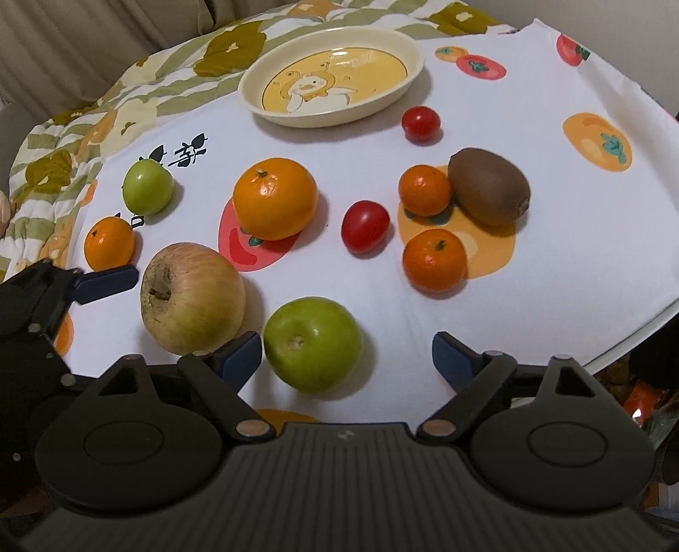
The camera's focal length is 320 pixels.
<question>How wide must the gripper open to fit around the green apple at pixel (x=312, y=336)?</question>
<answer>5.1 cm</answer>
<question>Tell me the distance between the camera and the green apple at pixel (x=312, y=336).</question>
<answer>15.1 cm</answer>
